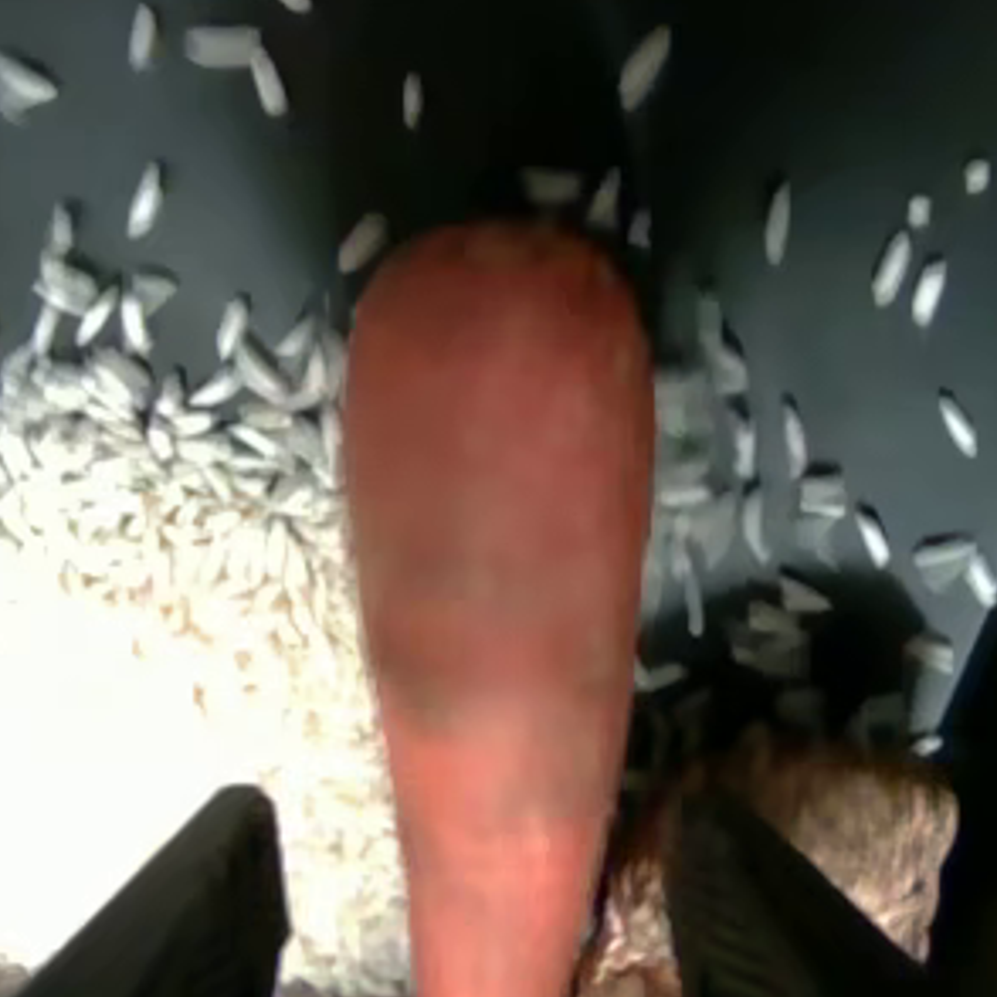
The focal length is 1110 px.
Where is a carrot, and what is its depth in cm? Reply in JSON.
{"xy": [500, 401], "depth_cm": 8.7}
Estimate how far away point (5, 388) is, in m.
0.121
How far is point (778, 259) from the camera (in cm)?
10.8
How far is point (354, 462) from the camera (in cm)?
9.6
